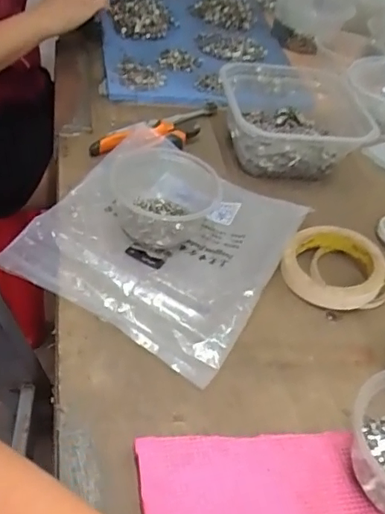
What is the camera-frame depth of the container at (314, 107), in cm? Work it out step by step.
Edge pixels: (227, 127), (378, 127)
Real span parallel to the image plane ≈ 19.9 cm
Apparent span = 378 − 227 = 151 px
Focal length ≈ 550 px
Distance = focal length × real span ÷ apparent span = 550 × 19.9 ÷ 151 = 72.5 cm
